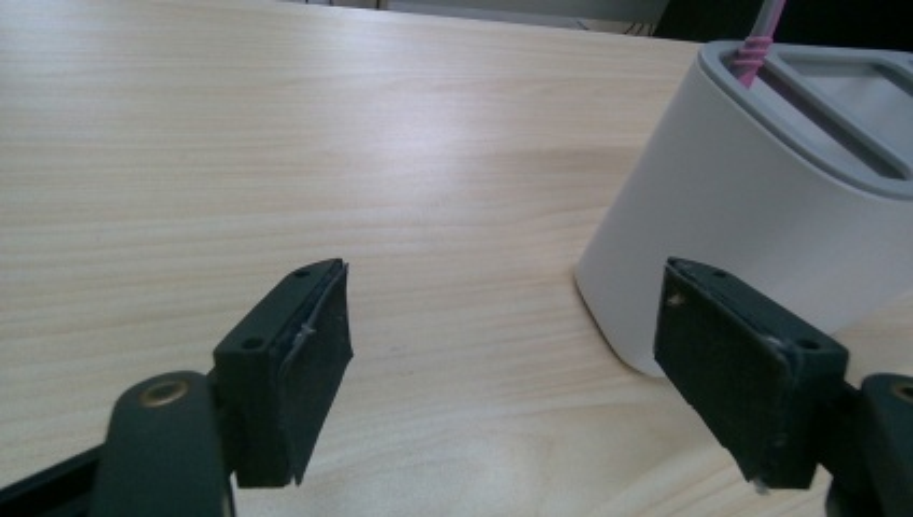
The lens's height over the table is 6.3 inches.
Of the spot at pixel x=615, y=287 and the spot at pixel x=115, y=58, the spot at pixel x=115, y=58 is lower.
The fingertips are 2.9 inches off the table.
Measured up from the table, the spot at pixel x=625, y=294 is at 1.1 inches.
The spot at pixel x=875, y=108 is 3.7 inches above the table.
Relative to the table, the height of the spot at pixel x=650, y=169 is 2.9 inches.
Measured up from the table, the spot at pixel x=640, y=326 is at 1.0 inches.
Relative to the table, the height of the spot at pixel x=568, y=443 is 0.0 inches.
